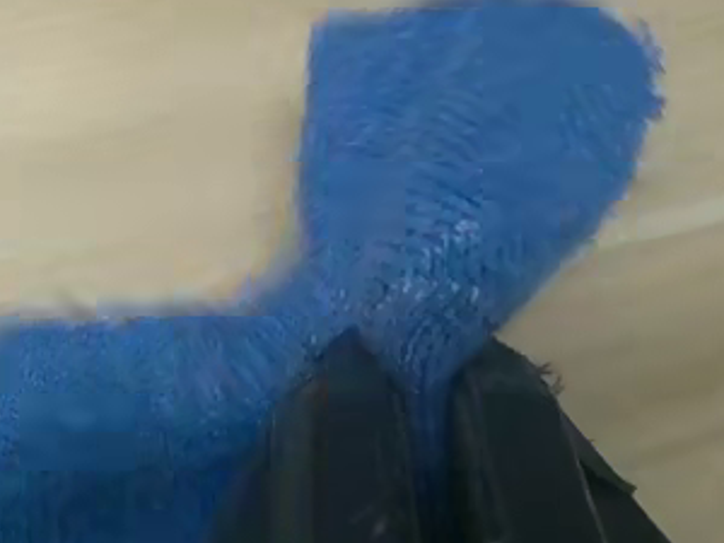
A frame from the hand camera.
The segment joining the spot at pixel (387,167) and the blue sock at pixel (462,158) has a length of 0.8 cm.
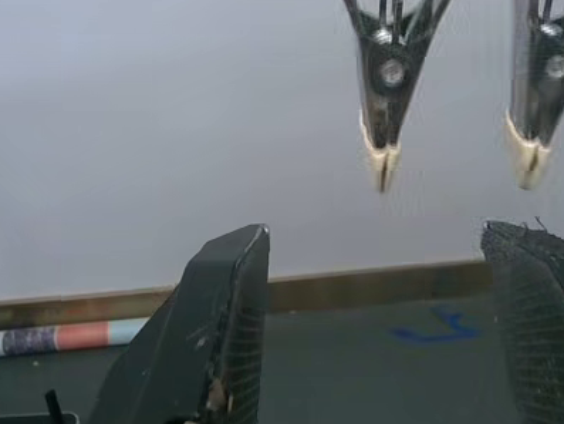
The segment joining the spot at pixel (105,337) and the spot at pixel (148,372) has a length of 106.6 cm.
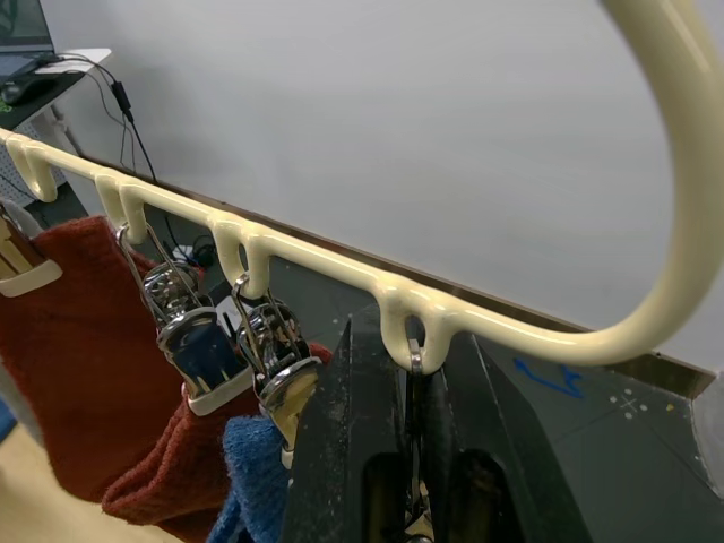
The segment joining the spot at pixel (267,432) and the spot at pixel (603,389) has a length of 107.8 cm.
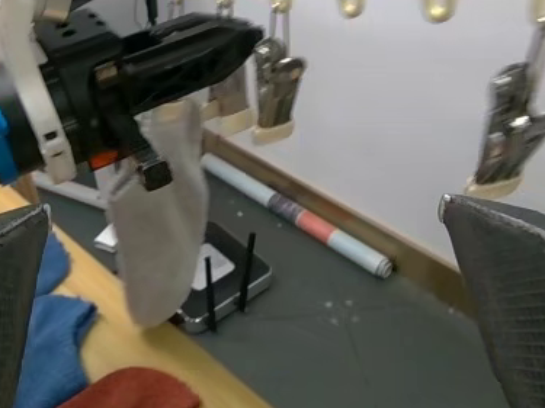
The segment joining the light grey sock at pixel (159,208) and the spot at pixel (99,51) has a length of 11.6 cm.
